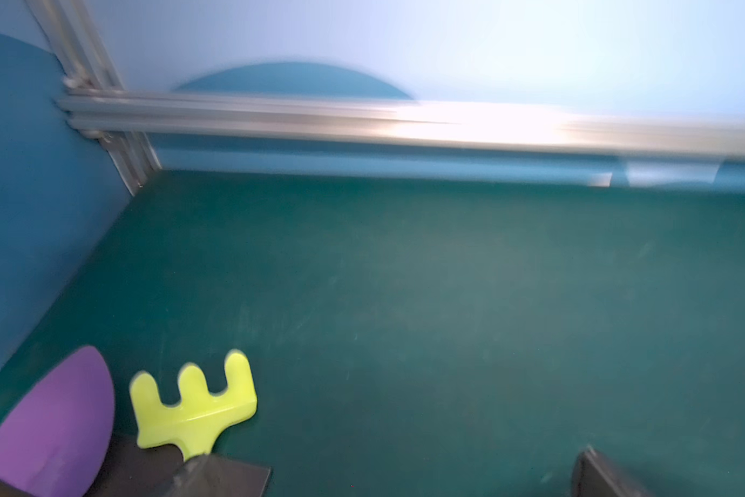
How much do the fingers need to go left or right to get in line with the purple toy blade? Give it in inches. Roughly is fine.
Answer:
9 inches left.
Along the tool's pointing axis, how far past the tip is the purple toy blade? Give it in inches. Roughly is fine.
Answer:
Around 4 inches.
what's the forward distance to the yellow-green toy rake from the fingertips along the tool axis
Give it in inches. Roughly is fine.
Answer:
Around 4 inches.
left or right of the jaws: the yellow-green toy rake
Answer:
Left.
